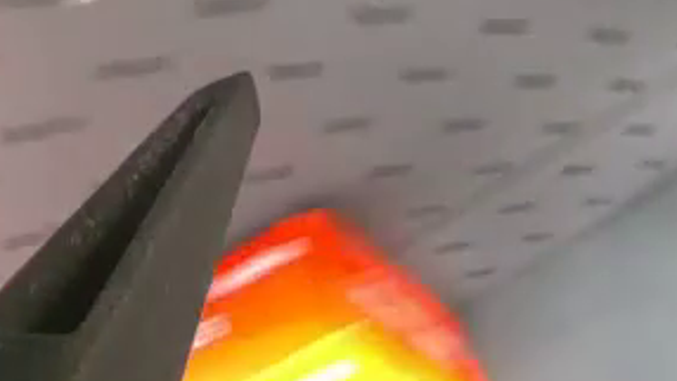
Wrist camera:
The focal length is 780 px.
What's the as-the-crow-flies distance from the orange box at <320, 379> to the surface at <285, 327> (cm)?
Answer:
roughly 1.8 cm
Which is closer to where the photo was taken from, the surface at <526, 188> or the orange box at <320, 379>?
Answer:
the orange box at <320, 379>
How far from the camera would you say the surface at <337, 325> is (cm)?
Answer:
roughly 20.9 cm
What's the extra depth of the surface at <569, 353> beyond the surface at <152, 273> (cm)?
Answer:
roughly 17.9 cm
How far from the camera would you say the surface at <98, 358> is (cm)?
Answer:
roughly 8.4 cm
Which is the more distant of the surface at <249, 112> and the surface at <285, 327>?
Answer:
the surface at <285, 327>
